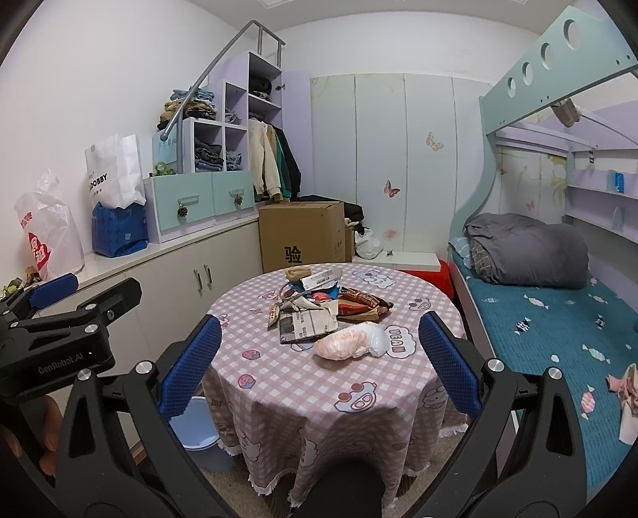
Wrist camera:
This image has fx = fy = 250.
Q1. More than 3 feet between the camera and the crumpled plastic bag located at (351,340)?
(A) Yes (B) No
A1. B

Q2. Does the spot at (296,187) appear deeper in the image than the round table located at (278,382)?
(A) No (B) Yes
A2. B

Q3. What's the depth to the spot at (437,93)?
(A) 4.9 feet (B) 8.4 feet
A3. A

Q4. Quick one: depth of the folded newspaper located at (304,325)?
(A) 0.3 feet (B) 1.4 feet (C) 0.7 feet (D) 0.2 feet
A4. B

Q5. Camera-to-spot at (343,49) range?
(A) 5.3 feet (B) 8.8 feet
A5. A

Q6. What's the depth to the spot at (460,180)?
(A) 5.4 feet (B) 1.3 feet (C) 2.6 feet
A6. A

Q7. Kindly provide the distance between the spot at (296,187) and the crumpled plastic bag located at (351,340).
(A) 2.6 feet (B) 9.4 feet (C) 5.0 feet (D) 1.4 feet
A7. C

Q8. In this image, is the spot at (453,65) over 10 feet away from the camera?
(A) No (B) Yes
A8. A

